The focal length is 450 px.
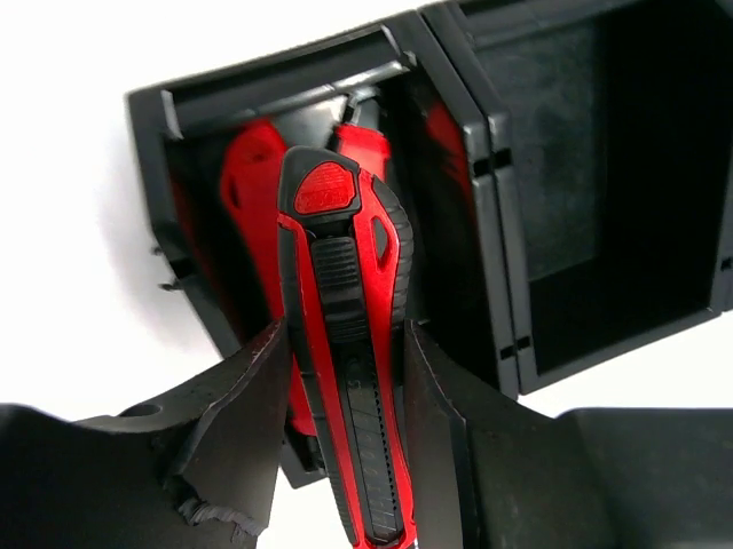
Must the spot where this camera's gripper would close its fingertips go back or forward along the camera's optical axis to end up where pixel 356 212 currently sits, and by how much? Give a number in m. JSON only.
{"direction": "back", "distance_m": 0.026}

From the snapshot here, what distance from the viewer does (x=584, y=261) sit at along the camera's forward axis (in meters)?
0.29

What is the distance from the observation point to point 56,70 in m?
0.18

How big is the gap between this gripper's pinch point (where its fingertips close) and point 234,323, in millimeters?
50

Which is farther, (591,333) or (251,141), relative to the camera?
(591,333)

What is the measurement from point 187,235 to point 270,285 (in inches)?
1.77

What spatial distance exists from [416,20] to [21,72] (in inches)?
6.35

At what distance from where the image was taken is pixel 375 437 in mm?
145

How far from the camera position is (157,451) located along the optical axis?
4.8 cm

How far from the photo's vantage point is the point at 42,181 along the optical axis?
19.9 cm

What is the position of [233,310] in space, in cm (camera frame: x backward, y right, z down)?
(-17.5, -5.2, 1.1)

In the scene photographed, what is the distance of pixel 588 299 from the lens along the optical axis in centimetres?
26.2

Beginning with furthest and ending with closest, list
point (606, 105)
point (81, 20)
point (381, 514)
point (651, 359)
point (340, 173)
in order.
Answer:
1. point (651, 359)
2. point (606, 105)
3. point (81, 20)
4. point (381, 514)
5. point (340, 173)

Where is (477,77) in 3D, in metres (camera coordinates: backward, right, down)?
(-0.165, 0.041, -0.076)

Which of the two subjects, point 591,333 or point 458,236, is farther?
point 591,333

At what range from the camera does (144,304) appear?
0.769 feet

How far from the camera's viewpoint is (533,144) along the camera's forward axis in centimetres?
25.0

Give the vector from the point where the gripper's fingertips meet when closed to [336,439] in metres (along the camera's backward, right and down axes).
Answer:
(0.003, -0.004, 0.035)

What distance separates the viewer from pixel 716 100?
7.48 inches

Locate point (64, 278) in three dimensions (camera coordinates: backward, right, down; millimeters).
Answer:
(-219, -149, -1)

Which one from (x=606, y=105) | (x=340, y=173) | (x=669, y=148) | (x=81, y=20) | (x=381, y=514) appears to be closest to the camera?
(x=340, y=173)

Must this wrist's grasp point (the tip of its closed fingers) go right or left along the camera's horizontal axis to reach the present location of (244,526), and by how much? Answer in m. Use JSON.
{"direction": "left", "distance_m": 0.017}

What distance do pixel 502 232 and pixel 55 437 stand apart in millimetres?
165

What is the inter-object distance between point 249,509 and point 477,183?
12.9cm

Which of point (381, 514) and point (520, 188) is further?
point (520, 188)

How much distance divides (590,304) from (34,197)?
11.41 inches

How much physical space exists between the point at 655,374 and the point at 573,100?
0.25 meters
